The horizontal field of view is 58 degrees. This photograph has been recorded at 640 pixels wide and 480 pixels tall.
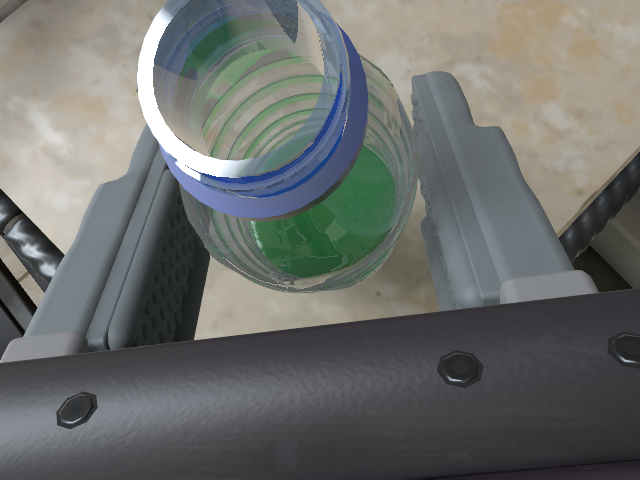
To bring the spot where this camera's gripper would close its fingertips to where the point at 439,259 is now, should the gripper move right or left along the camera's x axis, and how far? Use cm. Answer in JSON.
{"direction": "right", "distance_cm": 2.9}

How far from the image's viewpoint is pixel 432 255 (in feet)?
0.406

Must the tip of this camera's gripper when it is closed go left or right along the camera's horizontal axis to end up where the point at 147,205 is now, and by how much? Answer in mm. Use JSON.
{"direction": "left", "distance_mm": 31}

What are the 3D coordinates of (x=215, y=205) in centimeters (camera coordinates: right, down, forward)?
(-1.5, -0.5, 8.1)

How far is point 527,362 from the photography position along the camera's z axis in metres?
0.061

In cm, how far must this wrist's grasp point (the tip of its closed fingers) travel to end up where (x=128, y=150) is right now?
13.9

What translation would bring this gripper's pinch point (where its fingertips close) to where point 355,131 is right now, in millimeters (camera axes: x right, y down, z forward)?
(9, 11, -71)

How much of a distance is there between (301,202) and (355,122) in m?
0.013

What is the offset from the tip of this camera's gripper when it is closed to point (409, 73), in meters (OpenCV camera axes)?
(0.047, -0.054, 0.125)

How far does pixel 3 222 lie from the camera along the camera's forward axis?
0.254m

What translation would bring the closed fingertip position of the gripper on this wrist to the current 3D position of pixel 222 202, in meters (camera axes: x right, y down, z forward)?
(-0.010, 0.021, -0.070)

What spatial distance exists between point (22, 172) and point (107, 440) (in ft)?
0.755

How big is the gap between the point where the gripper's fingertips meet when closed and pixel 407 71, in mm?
144

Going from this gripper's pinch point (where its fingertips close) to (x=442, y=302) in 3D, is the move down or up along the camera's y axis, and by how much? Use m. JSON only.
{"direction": "down", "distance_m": 0.038}

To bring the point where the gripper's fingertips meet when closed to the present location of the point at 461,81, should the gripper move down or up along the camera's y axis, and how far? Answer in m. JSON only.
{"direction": "up", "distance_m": 0.051}

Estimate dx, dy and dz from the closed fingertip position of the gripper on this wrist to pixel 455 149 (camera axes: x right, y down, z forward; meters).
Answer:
(0.030, 0.009, -0.041)

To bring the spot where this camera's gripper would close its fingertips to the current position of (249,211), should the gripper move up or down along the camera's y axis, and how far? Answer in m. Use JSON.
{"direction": "down", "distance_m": 0.022}

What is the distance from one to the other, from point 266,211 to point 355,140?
1.6cm

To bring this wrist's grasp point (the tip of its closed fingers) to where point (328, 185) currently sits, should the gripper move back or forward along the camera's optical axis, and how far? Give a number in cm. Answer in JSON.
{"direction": "back", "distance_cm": 7.2}

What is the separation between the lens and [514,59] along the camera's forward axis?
28.1cm
